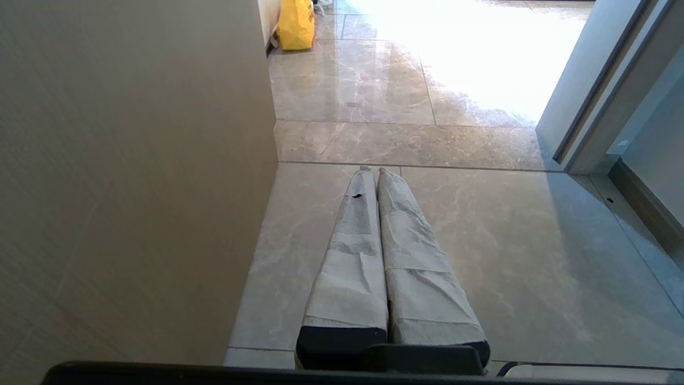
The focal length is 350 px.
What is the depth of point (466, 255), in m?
0.90
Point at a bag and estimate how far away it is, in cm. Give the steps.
Location: (297, 22)
Endpoints: (278, 25), (314, 25)
Size in the image = 314 - 278 = 36 px
Physical size ~ 17.8 cm
Depth = focal length * physical size / size in the image = 350 * 17.8 / 36 = 173.1 cm
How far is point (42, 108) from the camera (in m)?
0.28
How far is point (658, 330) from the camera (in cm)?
75.8
